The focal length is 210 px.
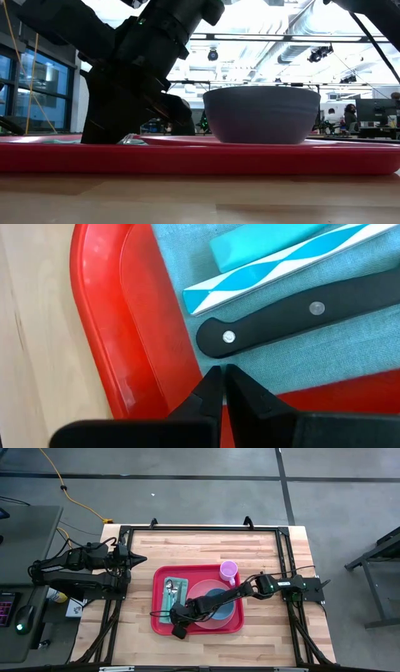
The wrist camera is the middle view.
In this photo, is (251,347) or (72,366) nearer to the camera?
(251,347)

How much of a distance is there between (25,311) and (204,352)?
0.481 feet

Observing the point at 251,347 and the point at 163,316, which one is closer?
the point at 251,347

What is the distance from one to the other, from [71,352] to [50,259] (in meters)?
0.07

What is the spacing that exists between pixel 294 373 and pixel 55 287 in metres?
0.17

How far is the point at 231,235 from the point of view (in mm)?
109

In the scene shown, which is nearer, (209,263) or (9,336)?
(209,263)

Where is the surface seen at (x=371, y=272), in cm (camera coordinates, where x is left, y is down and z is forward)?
(-7.8, -2.9, 9.4)

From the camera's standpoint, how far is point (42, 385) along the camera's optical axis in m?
0.15

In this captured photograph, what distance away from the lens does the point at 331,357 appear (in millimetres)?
101

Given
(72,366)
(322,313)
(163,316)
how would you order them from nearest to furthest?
1. (322,313)
2. (163,316)
3. (72,366)

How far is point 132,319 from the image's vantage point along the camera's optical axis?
12.4 centimetres

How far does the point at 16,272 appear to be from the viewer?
0.525ft

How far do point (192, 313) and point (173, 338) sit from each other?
25 mm

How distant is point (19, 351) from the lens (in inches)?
6.16

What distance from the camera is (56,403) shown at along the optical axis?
14.6cm

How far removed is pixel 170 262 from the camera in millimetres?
109

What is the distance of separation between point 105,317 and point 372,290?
0.13m

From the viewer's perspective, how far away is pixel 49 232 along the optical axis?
0.15 m

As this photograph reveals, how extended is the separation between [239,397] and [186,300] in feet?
0.17

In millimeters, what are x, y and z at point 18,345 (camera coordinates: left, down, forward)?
(137, 7, 157)

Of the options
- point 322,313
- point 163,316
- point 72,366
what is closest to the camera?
point 322,313

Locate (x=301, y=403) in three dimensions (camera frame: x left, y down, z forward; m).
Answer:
(-0.053, 0.035, 0.108)
